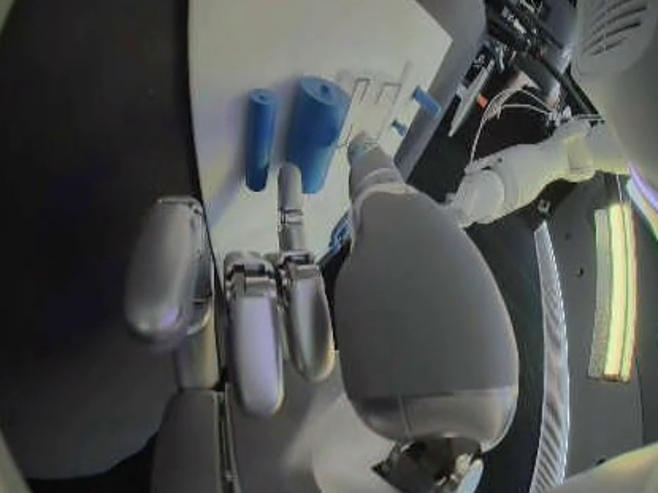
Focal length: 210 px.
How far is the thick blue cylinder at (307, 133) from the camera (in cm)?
13.0
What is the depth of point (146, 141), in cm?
7.2
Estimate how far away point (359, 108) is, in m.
0.169
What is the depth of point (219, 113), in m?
0.092
